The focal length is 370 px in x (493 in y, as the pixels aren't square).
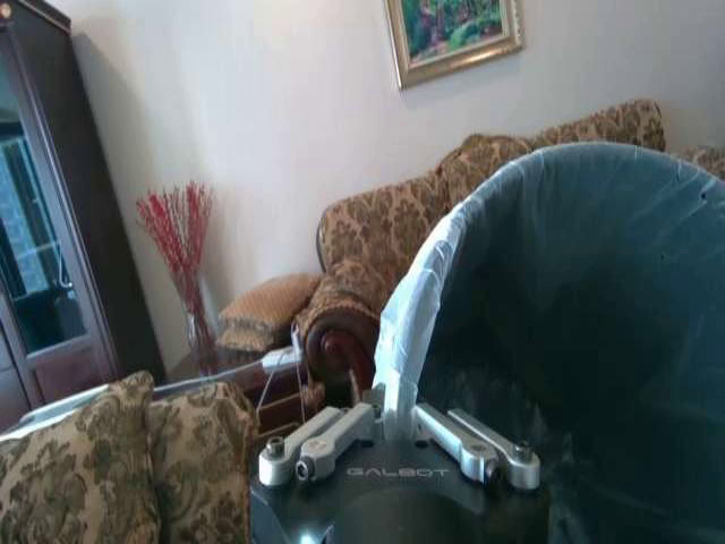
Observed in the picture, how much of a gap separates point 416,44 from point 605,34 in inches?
48.26

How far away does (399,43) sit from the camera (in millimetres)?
2254

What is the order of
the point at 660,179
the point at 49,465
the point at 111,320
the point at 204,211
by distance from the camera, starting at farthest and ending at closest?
the point at 204,211 > the point at 111,320 > the point at 49,465 > the point at 660,179

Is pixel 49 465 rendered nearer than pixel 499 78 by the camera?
Yes

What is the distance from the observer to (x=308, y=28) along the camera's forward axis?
221.4cm

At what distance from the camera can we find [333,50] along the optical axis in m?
2.237

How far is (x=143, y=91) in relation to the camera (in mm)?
2188

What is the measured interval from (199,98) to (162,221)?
0.608m

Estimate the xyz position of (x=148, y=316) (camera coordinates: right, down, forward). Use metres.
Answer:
(-1.385, 0.201, 2.310)

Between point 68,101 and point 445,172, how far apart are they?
82.26 inches

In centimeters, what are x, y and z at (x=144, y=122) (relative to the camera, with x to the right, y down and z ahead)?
(-135.1, -68.4, 220.8)

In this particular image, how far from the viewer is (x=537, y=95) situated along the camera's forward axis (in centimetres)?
235.8

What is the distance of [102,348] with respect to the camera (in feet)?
6.297

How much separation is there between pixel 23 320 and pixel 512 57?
300.6 cm

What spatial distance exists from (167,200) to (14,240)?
2.366ft

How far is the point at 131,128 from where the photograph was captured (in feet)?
7.244

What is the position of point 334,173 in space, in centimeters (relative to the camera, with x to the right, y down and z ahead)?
(-21.0, -47.2, 231.1)

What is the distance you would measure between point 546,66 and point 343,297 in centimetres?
180.6

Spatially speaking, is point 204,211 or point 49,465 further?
point 204,211

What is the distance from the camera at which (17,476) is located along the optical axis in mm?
840

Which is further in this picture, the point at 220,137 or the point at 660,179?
the point at 220,137

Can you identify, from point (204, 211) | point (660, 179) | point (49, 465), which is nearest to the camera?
point (660, 179)

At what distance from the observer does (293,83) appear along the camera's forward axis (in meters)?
2.242
